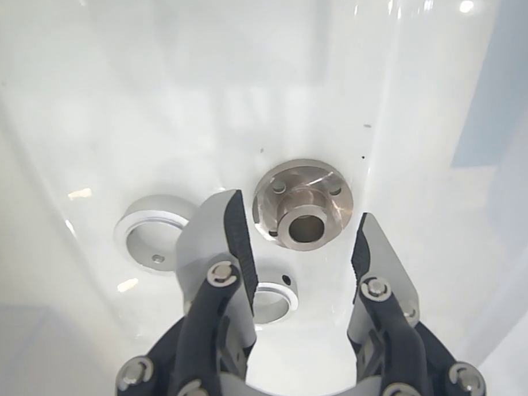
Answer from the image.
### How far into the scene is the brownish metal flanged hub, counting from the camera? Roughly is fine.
0.13 m

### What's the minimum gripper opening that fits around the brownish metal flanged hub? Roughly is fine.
0.05 m

